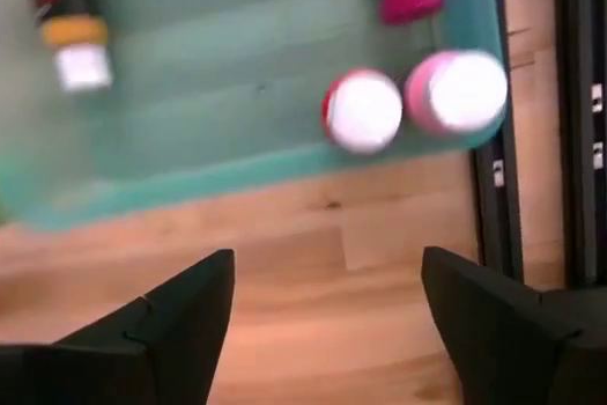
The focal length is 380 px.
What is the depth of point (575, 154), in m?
0.22
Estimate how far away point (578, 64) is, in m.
0.21
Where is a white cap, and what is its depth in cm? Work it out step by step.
Position in the image: (82, 64)
Edges: (58, 72), (108, 62)
Apparent size = √((108 - 58)² + (72 - 62)²) = 51 px
Physical size ≈ 2.9 cm
Distance = focal length × physical size / apparent size = 380 × 2.9 / 51 = 21.6 cm
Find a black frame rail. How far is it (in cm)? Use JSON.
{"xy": [586, 12], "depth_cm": 20.5}
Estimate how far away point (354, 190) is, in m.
0.25
